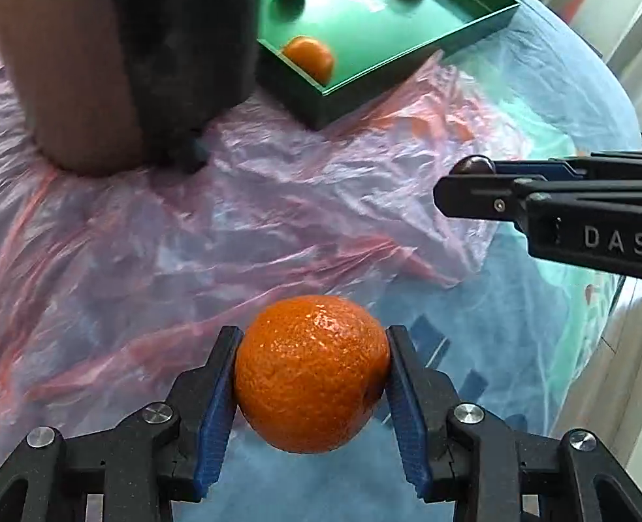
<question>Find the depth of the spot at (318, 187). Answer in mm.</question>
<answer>Close to 208 mm.</answer>
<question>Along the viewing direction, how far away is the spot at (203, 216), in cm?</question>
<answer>The camera is 19.6 cm from the spot at (203, 216).</answer>
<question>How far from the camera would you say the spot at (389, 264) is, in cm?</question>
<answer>Looks like 21.0 cm.</answer>
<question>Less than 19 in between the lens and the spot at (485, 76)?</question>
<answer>Yes.</answer>
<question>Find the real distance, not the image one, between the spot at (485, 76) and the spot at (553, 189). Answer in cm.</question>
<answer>Close to 23.0 cm.</answer>
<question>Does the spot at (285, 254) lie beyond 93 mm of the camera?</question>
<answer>Yes.</answer>
